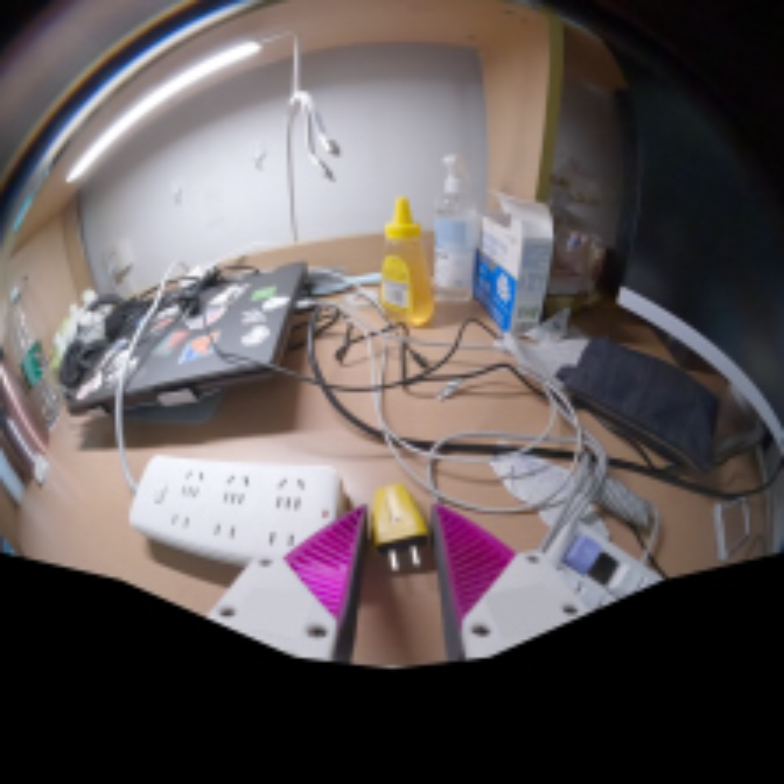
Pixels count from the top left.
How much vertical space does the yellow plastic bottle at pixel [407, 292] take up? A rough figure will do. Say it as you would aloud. One hundred twenty-six millimetres.
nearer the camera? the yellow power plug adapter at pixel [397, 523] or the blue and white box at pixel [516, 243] The yellow power plug adapter.
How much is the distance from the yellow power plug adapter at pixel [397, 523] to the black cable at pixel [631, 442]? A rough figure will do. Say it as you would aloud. Two hundred twenty-four millimetres.
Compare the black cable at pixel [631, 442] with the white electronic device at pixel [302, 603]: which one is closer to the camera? The white electronic device.
